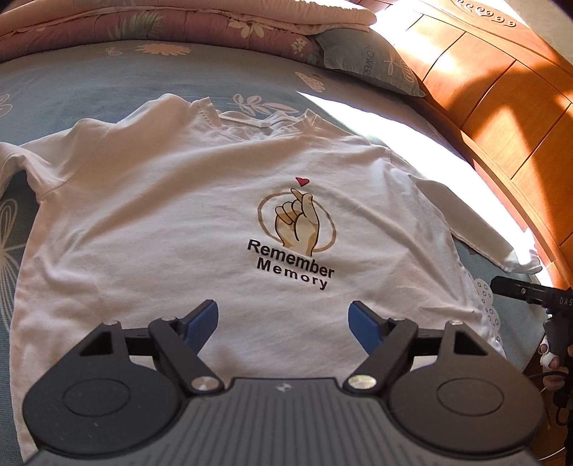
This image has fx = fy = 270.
Prompt: how far away is the surface at (423, 69) from the camera in this shot
Use inches.
Response: The camera is 31.3 in from the surface at (423, 69).

Prompt: Checking: how far is the surface at (453, 43) from my camera right now? Use inches.
Response: It's roughly 25.9 in from the lens.

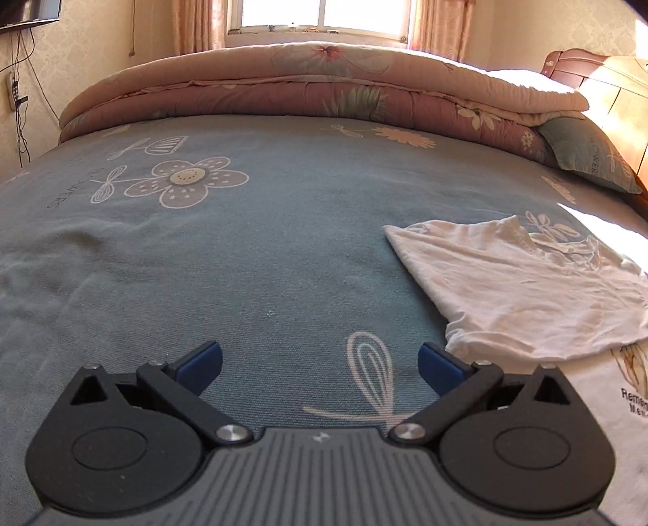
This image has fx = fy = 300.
Prompt: how far away is the surface at (397, 157) from the camera in this shot
Use inches.
Response: The camera is 19.0 in from the surface at (397, 157).

Prompt: Checking: how far is the surface at (222, 199) from my camera right now? Use inches.
Response: It's roughly 12.5 in from the lens.

